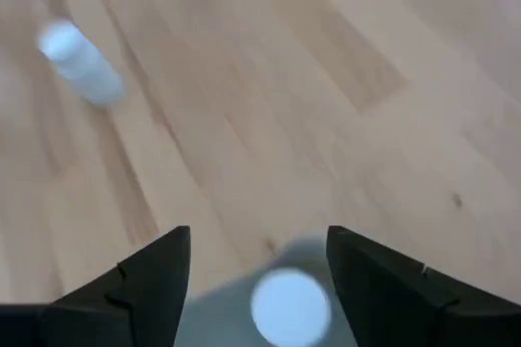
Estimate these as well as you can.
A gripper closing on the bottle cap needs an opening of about 0.039 meters.
